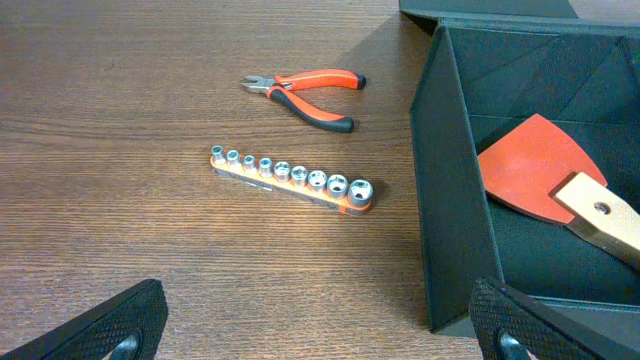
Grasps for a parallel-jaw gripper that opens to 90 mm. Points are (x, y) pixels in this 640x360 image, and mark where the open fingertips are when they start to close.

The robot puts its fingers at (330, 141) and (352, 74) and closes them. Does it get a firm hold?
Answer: Yes

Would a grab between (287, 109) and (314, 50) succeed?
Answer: No

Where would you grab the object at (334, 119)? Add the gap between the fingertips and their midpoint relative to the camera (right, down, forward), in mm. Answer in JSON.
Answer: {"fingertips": [[320, 67], [345, 100]], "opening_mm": 51, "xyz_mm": [11, -90, 301]}

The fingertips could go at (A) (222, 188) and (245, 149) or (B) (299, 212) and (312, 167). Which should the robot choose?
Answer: B

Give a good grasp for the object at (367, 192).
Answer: [[278, 205], [297, 164]]

